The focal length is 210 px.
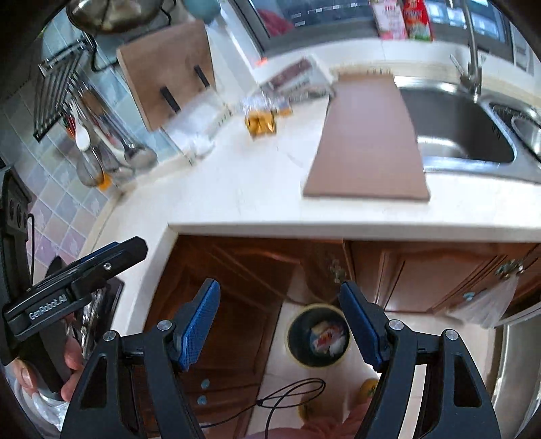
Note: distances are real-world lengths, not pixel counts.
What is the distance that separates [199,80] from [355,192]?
57.4 centimetres

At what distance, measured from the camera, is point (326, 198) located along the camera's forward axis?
11.42 inches

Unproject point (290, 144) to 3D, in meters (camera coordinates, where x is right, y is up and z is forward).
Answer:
(0.027, 0.173, 0.389)

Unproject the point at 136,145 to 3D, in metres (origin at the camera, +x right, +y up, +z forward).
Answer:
(-0.442, 0.270, 0.504)

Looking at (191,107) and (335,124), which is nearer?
(335,124)

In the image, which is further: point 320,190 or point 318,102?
point 318,102

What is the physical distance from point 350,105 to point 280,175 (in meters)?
0.256

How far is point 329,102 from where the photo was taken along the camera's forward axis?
433 millimetres

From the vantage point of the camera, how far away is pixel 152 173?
0.625 meters

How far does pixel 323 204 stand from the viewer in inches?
11.33

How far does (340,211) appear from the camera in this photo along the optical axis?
0.896 ft

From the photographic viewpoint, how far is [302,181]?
1.063 feet

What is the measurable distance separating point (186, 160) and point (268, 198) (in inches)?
14.15

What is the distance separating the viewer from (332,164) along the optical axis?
12.30 inches

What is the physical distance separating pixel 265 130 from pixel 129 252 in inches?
15.25

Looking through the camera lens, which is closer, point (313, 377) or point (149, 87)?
point (149, 87)

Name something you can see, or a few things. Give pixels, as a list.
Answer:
- bin [318,334]

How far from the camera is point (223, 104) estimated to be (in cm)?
63.5
